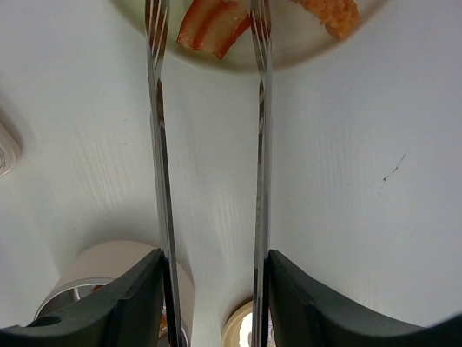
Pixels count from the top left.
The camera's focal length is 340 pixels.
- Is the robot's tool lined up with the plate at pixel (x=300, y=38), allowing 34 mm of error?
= No.
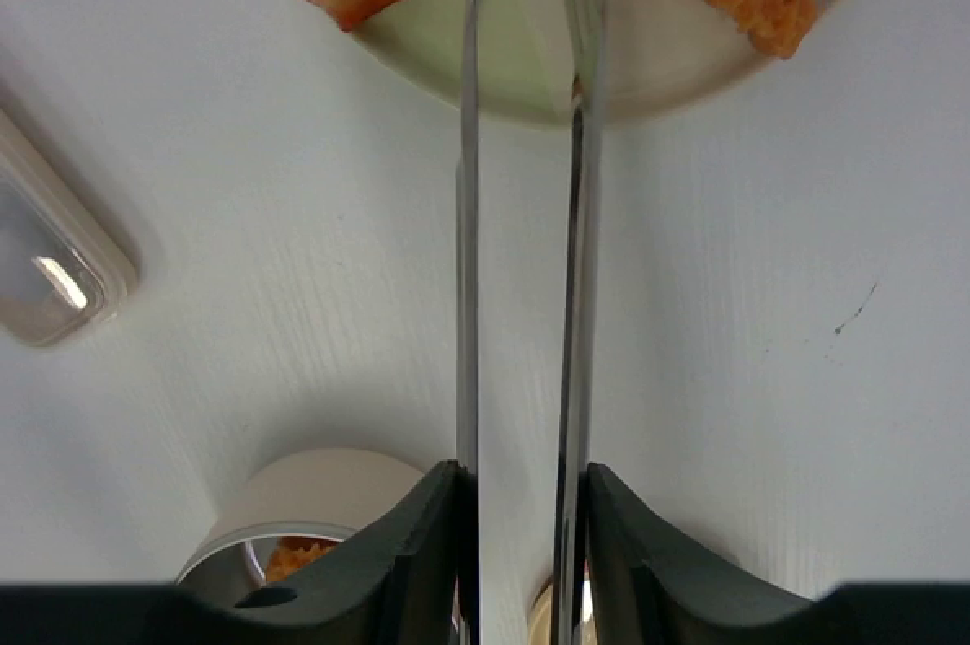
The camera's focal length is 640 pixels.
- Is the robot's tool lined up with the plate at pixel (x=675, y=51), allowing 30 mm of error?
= No.
